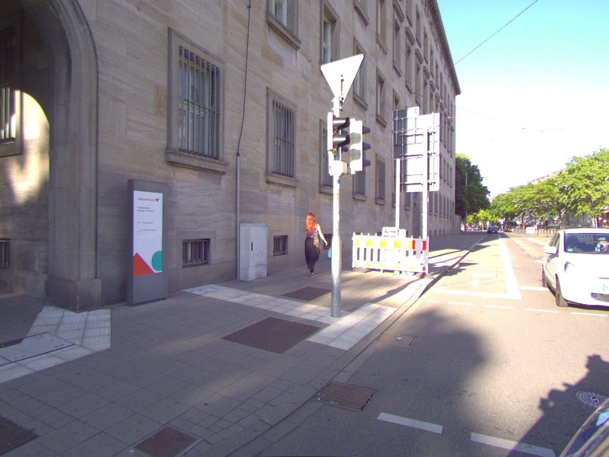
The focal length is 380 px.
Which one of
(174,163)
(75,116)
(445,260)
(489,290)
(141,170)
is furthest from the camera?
(445,260)

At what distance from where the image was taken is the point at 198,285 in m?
7.68

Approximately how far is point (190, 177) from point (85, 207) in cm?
227

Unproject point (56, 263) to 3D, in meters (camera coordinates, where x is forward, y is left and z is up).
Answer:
(5.79, 3.81, -0.52)

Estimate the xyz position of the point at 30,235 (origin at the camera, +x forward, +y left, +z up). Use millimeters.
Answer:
(6358, 4624, -111)

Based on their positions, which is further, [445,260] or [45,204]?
[445,260]

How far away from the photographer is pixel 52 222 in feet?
19.0

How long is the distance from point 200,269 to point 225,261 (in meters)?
0.83

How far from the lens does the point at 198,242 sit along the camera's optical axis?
26.6 feet

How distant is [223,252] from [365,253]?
8.98m

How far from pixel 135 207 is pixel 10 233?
2.70 meters

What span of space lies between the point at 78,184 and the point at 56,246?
1023 millimetres

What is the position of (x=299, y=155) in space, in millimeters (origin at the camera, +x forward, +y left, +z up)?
(11625, 146, 2149)

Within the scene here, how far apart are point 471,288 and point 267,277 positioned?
4.97m

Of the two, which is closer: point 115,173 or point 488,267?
point 115,173

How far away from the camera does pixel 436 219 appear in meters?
37.2

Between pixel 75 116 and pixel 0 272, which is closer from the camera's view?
pixel 75 116

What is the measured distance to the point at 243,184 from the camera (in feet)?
29.8

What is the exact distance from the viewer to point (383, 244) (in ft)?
35.9

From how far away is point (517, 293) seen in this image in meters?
8.53

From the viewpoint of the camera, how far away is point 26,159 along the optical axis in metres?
6.38

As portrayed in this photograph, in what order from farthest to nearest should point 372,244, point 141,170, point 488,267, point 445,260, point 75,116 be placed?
point 445,260 > point 488,267 > point 372,244 > point 141,170 > point 75,116

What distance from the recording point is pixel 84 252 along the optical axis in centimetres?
558
